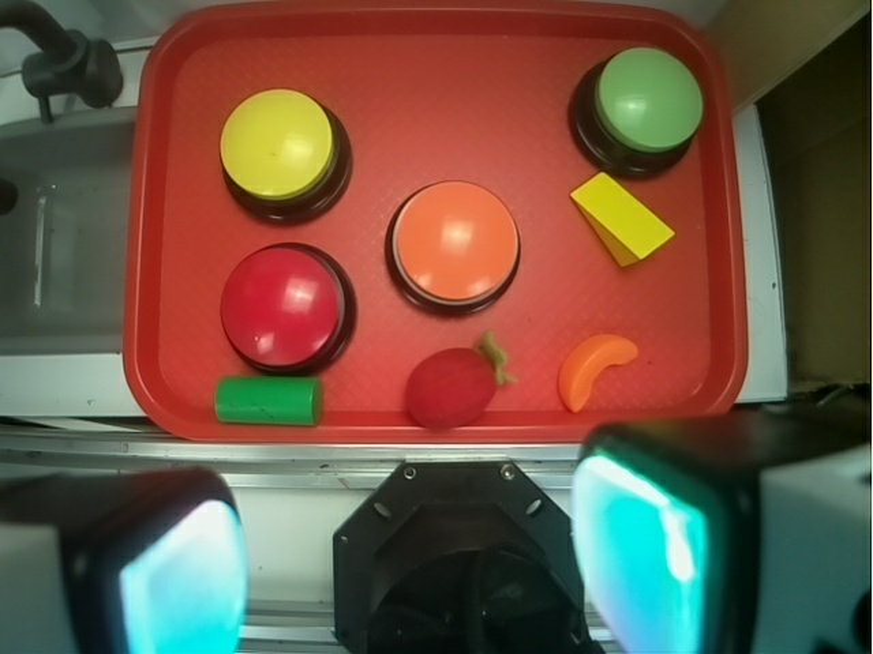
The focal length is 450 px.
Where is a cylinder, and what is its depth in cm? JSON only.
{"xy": [269, 399], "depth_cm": 26.4}
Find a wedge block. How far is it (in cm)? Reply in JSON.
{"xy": [621, 217], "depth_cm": 28.4}
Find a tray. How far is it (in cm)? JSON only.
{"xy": [152, 206], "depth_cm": 28.7}
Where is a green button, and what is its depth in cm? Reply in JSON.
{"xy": [649, 98], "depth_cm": 27.0}
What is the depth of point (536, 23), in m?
0.30
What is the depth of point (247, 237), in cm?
29.3
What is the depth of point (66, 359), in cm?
28.9
